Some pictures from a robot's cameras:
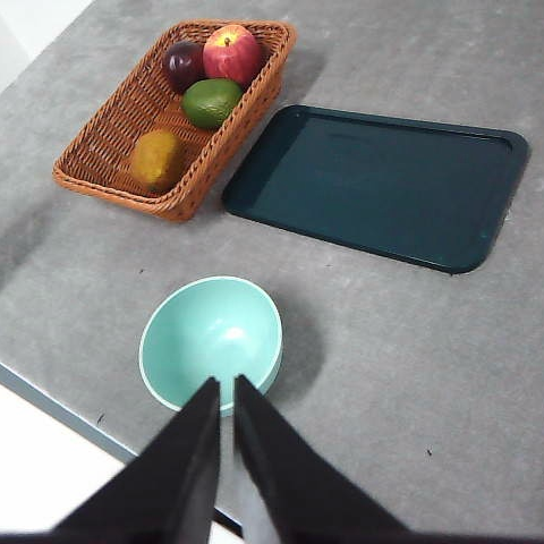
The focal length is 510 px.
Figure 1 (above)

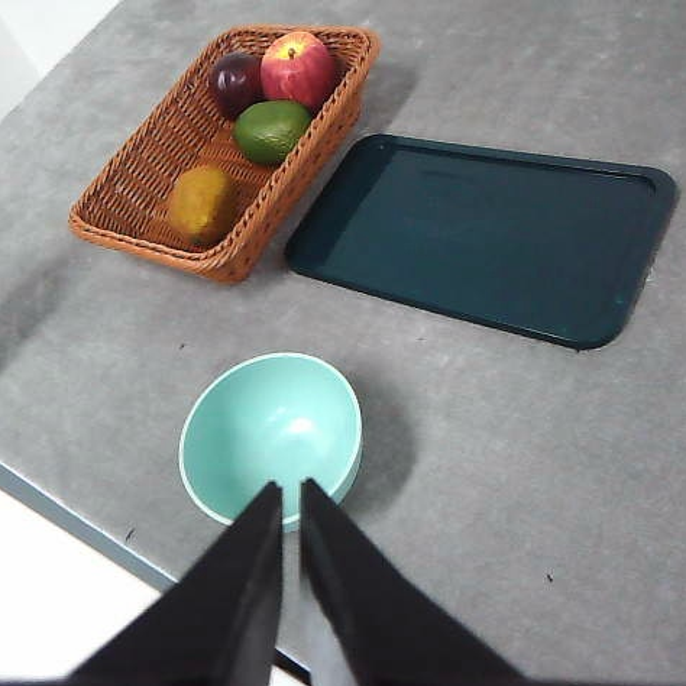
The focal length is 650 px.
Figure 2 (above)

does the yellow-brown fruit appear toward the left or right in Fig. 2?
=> left
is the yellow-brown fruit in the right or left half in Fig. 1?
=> left
